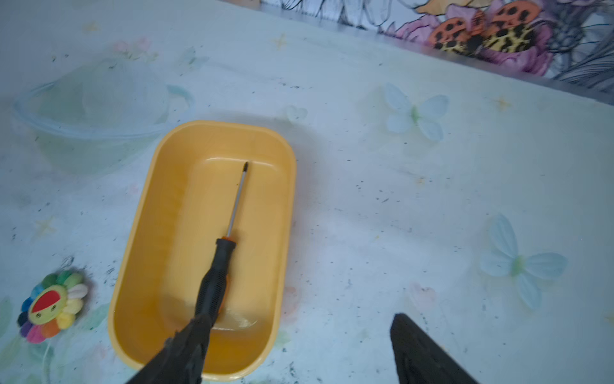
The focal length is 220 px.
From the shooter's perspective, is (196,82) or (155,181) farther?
(196,82)

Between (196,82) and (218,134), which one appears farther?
(196,82)

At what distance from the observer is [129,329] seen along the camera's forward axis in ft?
0.685

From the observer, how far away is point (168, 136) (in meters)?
0.247

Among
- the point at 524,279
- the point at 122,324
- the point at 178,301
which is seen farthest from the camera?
the point at 524,279

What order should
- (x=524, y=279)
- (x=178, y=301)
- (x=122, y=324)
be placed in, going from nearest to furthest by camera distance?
(x=122, y=324)
(x=178, y=301)
(x=524, y=279)

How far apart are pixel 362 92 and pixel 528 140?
266 millimetres

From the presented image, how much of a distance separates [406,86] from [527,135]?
198mm

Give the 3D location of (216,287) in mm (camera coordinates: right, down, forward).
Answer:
(-97, 94, 245)

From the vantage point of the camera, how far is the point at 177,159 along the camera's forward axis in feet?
0.876

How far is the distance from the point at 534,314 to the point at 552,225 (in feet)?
0.391

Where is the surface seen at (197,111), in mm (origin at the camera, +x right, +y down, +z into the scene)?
(-160, -126, 329)

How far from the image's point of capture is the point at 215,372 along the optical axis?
197mm

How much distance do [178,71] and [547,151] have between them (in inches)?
23.11

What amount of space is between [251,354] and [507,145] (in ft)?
1.454

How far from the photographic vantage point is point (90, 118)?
1.061 feet

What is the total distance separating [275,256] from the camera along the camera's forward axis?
278mm

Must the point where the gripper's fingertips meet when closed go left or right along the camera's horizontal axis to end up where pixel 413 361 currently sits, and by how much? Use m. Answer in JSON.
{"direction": "right", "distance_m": 0.040}

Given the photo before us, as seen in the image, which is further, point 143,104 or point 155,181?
point 143,104

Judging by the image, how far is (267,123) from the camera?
0.326 meters

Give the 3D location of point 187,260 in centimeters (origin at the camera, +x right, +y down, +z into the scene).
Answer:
(-14.5, 7.3, 27.3)

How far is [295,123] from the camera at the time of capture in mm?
327

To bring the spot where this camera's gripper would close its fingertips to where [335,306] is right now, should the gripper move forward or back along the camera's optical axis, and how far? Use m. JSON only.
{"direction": "forward", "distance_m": 0.173}

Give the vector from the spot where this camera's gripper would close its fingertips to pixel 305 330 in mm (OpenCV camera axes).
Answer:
(6, 98, 166)

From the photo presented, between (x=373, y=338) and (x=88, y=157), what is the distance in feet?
1.484

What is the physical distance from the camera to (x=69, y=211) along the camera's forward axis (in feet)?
0.959

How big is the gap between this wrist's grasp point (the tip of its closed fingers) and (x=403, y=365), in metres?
0.043
